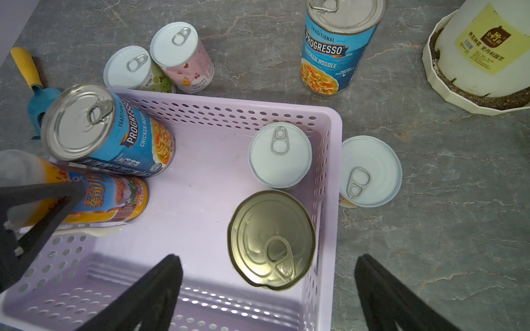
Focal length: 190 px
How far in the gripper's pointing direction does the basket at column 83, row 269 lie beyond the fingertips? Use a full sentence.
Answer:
To be level with the basket at column 83, row 269, the gripper must still advance 0.105 m.
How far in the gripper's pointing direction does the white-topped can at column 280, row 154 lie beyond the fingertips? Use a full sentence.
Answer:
To be level with the white-topped can at column 280, row 154, the gripper must still advance 0.134 m.
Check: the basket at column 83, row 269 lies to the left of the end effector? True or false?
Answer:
true
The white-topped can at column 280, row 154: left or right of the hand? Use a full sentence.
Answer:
The white-topped can at column 280, row 154 lies to the gripper's right.
